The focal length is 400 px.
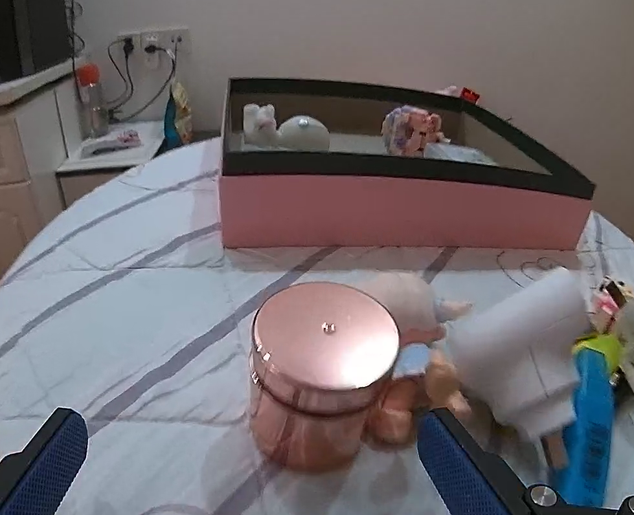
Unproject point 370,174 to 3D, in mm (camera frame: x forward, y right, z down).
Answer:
(218, 30, -46)

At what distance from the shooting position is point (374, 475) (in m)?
0.12

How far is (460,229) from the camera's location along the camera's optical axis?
24.8 cm

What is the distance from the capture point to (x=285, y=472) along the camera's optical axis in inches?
4.69

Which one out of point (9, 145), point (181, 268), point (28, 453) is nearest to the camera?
point (28, 453)

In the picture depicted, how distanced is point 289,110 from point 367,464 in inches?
14.18

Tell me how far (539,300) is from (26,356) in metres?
0.21

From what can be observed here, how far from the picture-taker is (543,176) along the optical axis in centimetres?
23.9

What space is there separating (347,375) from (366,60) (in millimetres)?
1389

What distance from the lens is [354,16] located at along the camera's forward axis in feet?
3.87

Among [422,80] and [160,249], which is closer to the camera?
[160,249]

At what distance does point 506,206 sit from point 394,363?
0.605 ft

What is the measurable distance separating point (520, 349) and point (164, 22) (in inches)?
54.50

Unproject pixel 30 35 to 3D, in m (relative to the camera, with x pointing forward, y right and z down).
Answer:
(0.764, -0.744, -0.650)

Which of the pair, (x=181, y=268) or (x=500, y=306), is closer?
(x=500, y=306)

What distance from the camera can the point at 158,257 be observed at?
20.8 cm

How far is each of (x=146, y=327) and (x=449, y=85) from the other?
149.3 centimetres

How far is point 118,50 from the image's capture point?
1.10m

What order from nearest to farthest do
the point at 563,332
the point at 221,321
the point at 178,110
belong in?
the point at 563,332
the point at 221,321
the point at 178,110

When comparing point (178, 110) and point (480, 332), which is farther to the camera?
point (178, 110)

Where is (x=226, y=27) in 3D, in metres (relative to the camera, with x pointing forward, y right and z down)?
(1.144, -0.262, -0.771)

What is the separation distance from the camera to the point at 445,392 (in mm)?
124

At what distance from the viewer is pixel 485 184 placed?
0.23 metres
